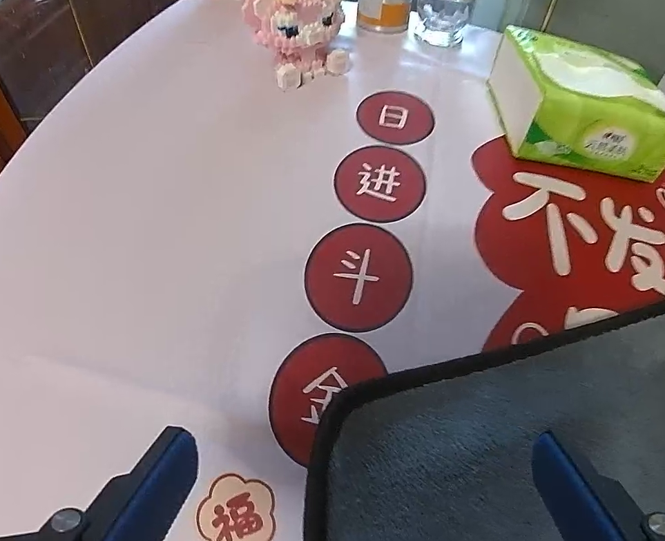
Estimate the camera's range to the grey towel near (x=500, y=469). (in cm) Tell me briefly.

15.8 cm.

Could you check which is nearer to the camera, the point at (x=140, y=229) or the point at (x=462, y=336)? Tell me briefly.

The point at (x=462, y=336), by the look of it.

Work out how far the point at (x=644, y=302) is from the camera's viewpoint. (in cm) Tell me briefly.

About 21.7 cm.

